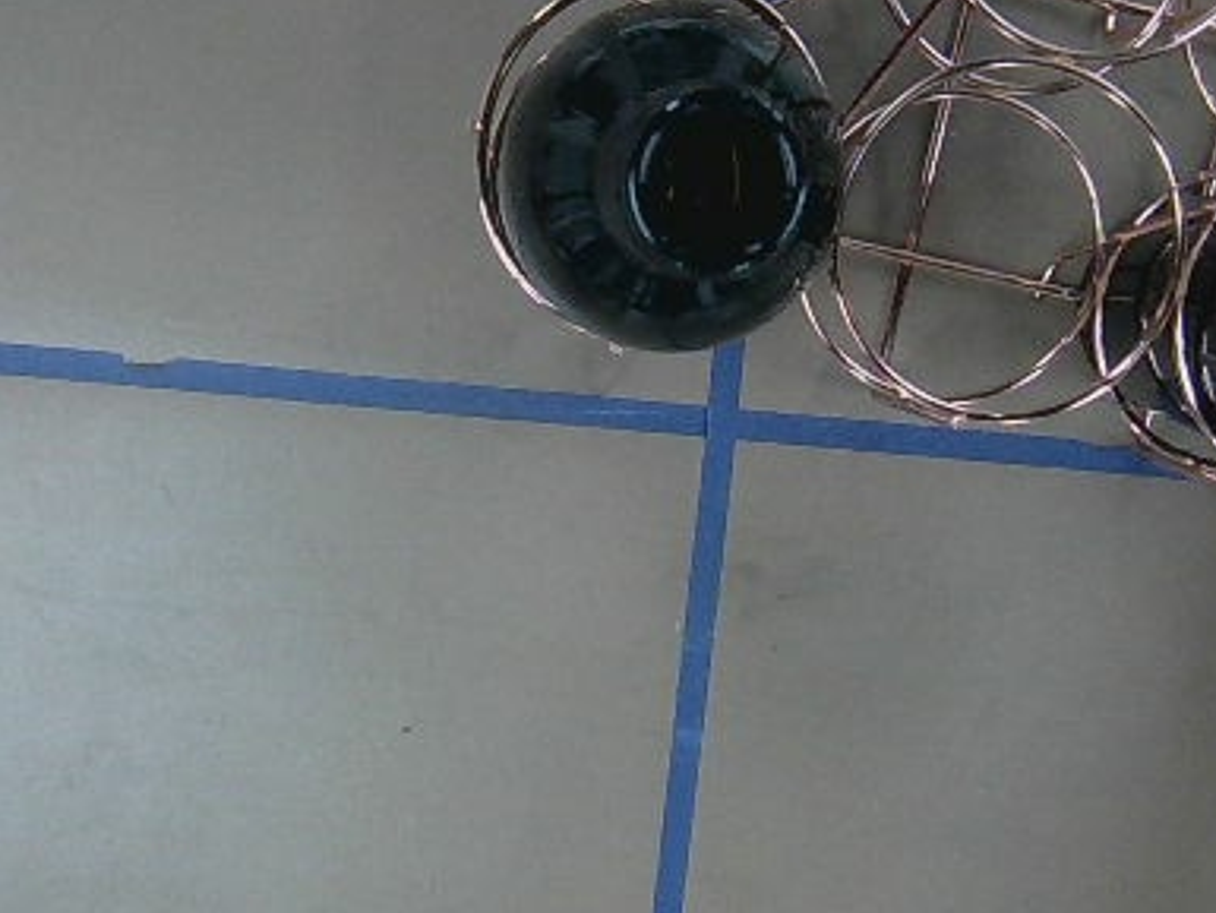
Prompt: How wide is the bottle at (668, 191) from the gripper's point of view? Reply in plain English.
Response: The width of the bottle at (668, 191) is 68 millimetres.

